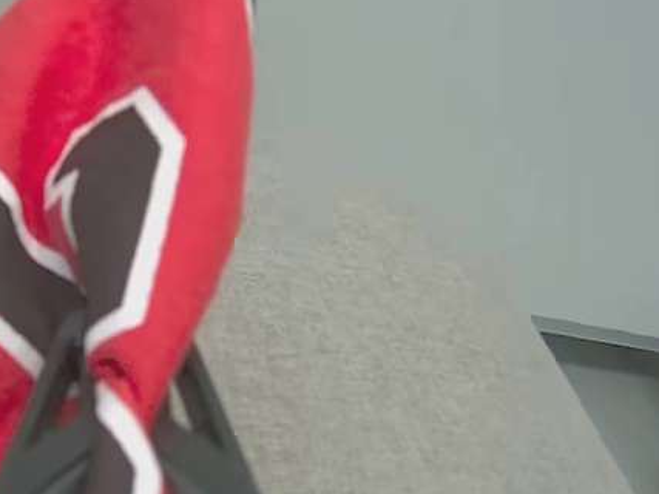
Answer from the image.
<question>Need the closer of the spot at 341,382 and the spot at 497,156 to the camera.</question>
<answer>The spot at 341,382.</answer>
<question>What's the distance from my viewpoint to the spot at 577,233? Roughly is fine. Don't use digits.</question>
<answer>Thirty-two inches.</answer>
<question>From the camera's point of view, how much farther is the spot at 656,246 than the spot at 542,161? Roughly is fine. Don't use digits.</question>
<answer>Five inches.</answer>
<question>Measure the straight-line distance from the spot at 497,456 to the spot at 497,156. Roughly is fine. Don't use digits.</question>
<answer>Nineteen inches.</answer>
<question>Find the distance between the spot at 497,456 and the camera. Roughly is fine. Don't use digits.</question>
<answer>Ten inches.</answer>
